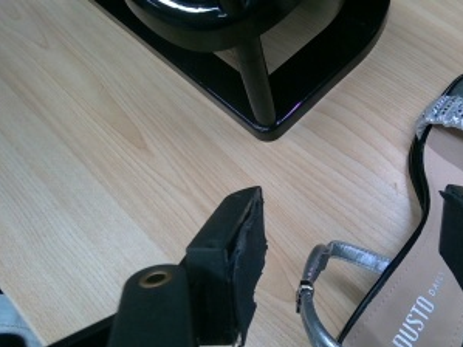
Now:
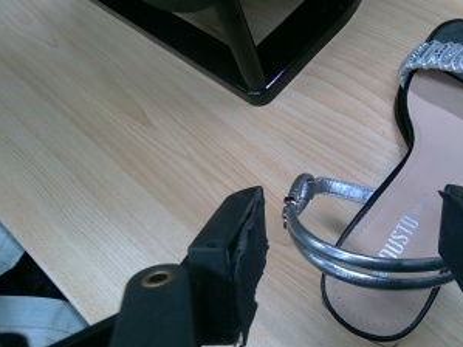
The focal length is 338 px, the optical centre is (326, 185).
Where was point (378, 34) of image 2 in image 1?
[395, 75]
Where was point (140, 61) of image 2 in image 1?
[139, 76]
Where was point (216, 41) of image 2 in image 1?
[224, 64]
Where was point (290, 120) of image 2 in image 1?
[298, 160]
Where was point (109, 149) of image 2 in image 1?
[99, 173]
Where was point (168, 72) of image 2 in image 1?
[169, 92]
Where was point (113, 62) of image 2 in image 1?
[110, 74]
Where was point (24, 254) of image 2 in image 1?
out of view
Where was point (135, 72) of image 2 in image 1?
[134, 88]
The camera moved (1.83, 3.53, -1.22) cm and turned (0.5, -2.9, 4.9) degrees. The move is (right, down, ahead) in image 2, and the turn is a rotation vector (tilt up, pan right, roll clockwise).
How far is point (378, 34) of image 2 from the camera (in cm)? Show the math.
Match in image 1: (395, 75)
Lens distortion: small
Corrected for the turn = (395, 75) rotated by (-0.5, 2.9, -4.9) degrees = (403, 71)
Shift in y = 71 - 34 = 37 px
Pixels from centre = 71 - 185 = -114 px
Depth = (focal length * move down - pixels from centre * move ahead) / shift = (338 * 3.53 - (-114) * (-1.22)) / 37 = (1193.14 - 139.08) / 37 = 1054.06 / 37 = 28.5 cm
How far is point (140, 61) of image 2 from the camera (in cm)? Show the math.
Match in image 1: (139, 76)
Lens distortion: small
Corrected for the turn = (139, 76) rotated by (-0.5, 2.9, -4.9) degrees = (153, 97)
Shift in y = 97 - 61 = 36 px
Pixels from centre = 97 - 185 = -88 px
Depth = (focal length * move down - pixels from centre * move ahead) / shift = (338 * 3.53 - (-88) * (-1.22)) / 36 = (1193.14 - 107.36) / 36 = 1085.78 / 36 = 30.2 cm
